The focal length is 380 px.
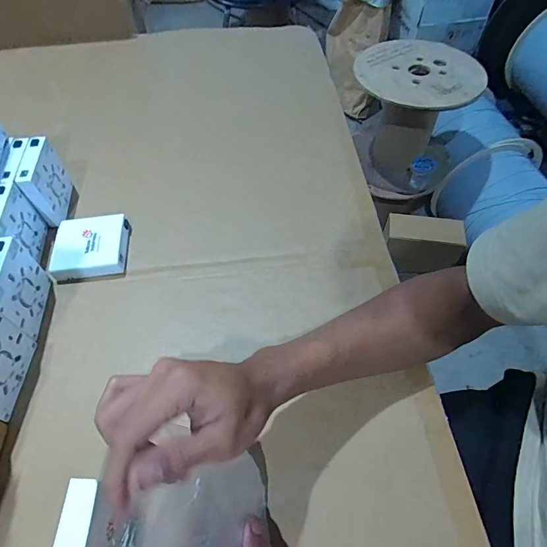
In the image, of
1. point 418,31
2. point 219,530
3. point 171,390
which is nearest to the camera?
point 171,390

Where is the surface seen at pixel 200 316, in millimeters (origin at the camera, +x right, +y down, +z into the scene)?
(-87, 51, 454)

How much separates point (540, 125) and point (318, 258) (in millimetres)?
1820

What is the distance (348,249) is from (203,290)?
193 mm

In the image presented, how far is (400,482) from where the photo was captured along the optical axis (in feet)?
1.137

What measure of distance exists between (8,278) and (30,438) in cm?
16.5

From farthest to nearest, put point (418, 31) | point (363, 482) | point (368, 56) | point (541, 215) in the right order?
point (418, 31) → point (368, 56) → point (363, 482) → point (541, 215)

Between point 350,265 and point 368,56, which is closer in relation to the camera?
point 350,265

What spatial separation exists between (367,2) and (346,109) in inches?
16.78

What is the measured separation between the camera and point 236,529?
1.009 feet

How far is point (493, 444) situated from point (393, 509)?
0.151 metres

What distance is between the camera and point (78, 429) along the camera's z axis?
1.252 ft

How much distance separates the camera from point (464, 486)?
337 millimetres

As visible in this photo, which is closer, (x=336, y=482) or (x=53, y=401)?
(x=336, y=482)

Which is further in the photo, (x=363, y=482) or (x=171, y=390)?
(x=363, y=482)

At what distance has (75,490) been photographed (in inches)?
10.75

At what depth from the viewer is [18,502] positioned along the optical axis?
1.134ft

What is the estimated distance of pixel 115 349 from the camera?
1.398ft

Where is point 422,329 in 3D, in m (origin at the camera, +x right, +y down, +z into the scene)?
(0.138, 0.052, 0.354)

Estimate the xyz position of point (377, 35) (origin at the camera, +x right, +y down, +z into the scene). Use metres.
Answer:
(0.463, -1.060, 1.699)

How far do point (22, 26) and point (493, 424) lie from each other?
1.139m

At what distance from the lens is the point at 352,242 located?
1.660 feet

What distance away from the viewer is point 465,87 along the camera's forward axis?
0.959m
